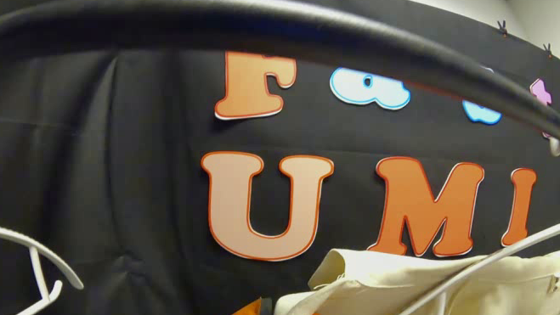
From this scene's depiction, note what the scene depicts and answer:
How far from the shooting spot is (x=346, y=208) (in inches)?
25.93

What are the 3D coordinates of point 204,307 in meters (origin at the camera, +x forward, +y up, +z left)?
(0.652, -0.491, 0.218)

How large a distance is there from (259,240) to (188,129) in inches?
15.22

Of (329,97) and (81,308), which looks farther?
(329,97)

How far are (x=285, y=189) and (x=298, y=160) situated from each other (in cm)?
8.9

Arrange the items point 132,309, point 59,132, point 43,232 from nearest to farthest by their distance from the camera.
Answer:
1. point 43,232
2. point 59,132
3. point 132,309

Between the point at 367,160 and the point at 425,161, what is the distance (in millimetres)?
171

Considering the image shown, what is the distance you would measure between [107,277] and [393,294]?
2.257 ft

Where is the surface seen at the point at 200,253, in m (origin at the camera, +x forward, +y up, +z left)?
(0.671, -0.293, 0.214)

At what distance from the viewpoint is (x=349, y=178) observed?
671mm

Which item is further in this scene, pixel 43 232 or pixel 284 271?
pixel 284 271

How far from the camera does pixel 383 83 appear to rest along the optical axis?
2.375 ft

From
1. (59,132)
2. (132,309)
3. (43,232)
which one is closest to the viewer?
(43,232)

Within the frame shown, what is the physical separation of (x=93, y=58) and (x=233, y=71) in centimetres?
40.7

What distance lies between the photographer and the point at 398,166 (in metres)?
0.659

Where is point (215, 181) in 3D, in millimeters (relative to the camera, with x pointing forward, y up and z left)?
(678, -68, 165)

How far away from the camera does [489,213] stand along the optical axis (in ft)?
2.060

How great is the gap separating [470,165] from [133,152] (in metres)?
0.944

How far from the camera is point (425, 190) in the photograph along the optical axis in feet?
2.114

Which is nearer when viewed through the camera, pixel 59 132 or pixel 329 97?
pixel 59 132

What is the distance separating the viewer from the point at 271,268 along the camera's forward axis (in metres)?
0.648

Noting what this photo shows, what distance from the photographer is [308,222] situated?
2.147 feet

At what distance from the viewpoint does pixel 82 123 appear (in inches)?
21.07
